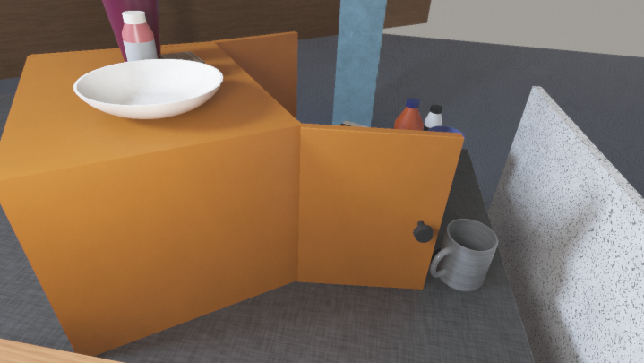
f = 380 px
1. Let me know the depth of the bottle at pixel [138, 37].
56.0 cm
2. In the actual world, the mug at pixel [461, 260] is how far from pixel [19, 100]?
66.8 cm
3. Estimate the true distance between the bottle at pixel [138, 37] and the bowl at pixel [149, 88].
8.1 cm
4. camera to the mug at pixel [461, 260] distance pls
61.0 cm
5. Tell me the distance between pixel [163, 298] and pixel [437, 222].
39.5 cm
